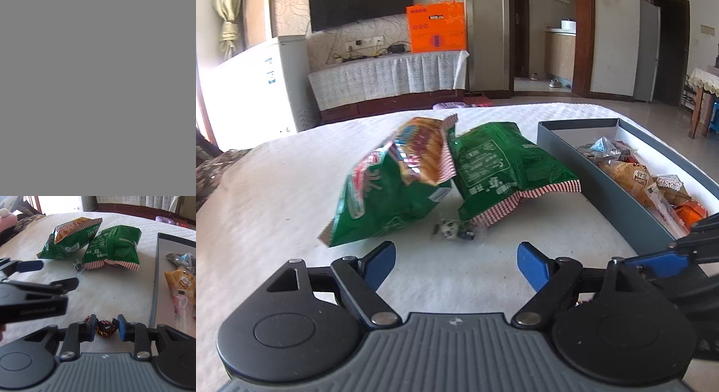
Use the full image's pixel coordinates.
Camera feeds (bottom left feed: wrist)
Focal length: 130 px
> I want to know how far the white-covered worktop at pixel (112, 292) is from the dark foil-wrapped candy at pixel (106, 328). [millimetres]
approx. 87 millimetres
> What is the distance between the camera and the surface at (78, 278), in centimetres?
approx. 23.8 centimetres
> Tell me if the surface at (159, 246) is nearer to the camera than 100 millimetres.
no
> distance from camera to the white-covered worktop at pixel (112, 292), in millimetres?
approx. 209 millimetres
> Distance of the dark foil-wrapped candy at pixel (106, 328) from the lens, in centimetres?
approx. 13.3 centimetres
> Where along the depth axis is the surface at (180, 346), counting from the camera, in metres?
approx. 0.059 metres
